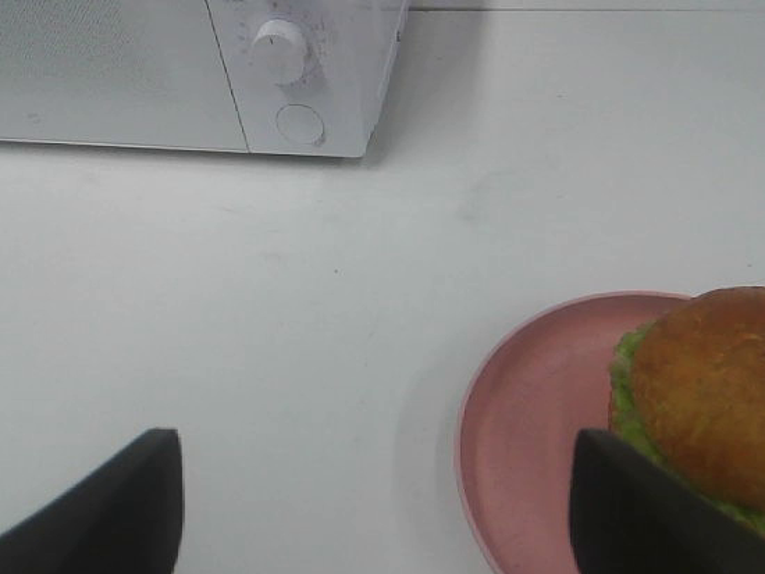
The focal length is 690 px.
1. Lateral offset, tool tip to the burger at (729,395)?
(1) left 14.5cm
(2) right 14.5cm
2
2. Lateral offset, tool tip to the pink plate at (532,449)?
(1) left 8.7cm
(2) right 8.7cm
2
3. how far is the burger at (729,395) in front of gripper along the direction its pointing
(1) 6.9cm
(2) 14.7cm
2
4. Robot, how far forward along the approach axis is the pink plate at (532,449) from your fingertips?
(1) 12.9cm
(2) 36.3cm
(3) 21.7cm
3
